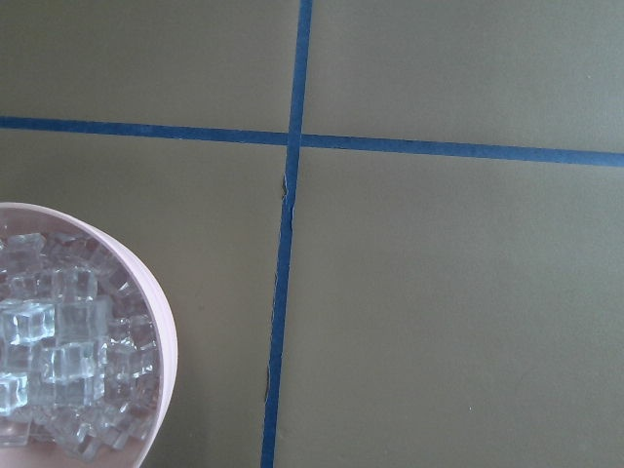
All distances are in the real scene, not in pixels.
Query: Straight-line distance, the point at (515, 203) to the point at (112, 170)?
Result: I get 0.32 m.
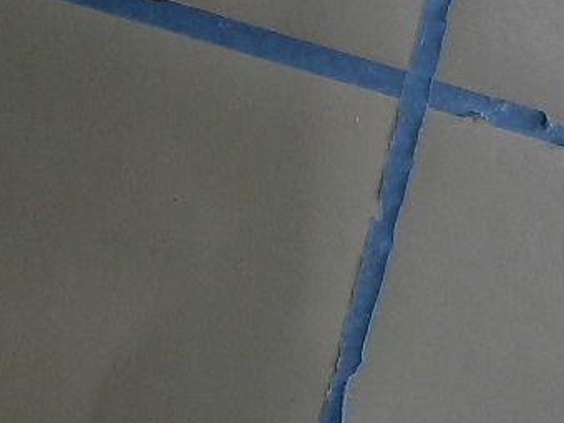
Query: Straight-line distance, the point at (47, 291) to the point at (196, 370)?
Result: I get 0.05 m.
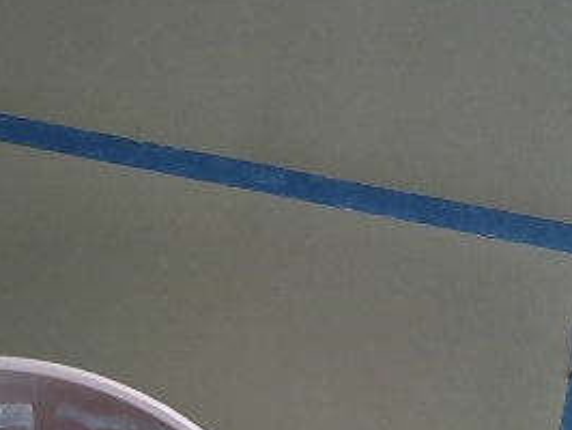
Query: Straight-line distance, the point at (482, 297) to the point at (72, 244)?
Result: I get 0.15 m.
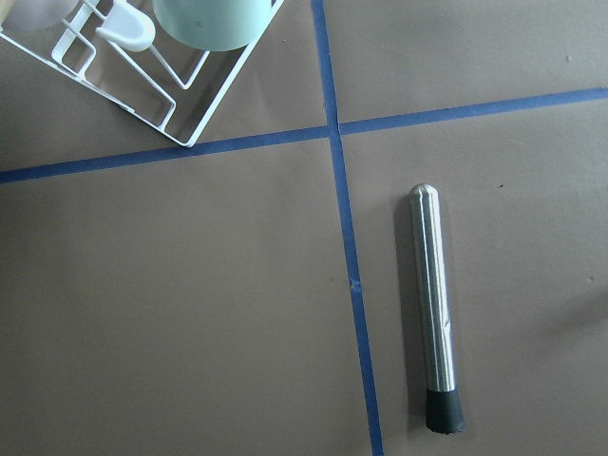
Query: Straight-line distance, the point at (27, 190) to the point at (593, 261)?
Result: I get 0.49 m.
